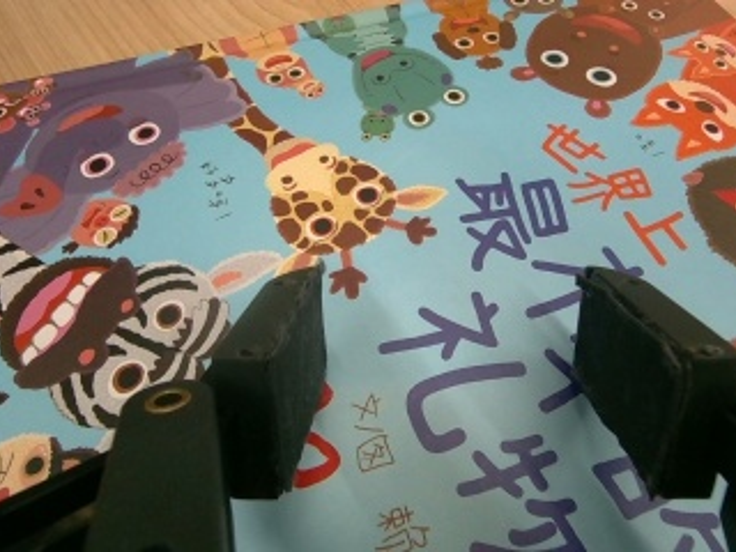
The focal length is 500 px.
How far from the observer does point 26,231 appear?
5.29 inches

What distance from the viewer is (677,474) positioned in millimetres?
65

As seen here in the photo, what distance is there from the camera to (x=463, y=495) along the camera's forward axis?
0.093 metres

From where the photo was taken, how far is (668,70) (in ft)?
0.494

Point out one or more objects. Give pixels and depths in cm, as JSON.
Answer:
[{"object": "printed title", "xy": [520, 270], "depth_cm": 11.7}]

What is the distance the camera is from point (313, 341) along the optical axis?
3.32 inches

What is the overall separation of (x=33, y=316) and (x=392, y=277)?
0.083 meters

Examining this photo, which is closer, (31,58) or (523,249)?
(523,249)

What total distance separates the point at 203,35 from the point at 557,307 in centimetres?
18.0

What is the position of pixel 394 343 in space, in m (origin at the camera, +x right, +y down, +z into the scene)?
(0.006, 0.015, 0.110)

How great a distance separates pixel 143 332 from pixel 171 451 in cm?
7.3

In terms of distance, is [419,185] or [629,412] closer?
[629,412]

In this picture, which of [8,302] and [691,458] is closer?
[691,458]

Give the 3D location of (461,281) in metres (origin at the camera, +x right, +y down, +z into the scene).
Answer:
(0.022, 0.001, 0.117)

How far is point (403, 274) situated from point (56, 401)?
0.079 meters

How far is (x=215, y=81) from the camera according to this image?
161 mm

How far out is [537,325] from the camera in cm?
11.0

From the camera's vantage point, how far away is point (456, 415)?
0.332ft
